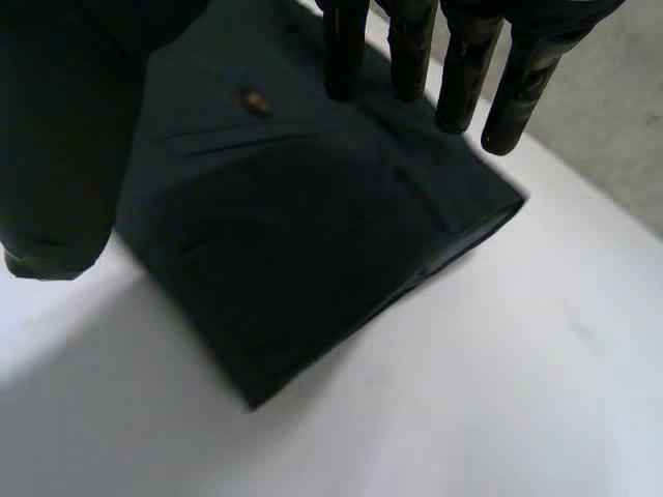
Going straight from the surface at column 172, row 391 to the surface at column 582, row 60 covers 63.3 centimetres.
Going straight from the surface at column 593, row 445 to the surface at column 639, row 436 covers 5.1 centimetres.
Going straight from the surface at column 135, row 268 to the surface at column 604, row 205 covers 60.7 centimetres.
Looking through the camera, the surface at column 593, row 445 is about 22.3 centimetres away.
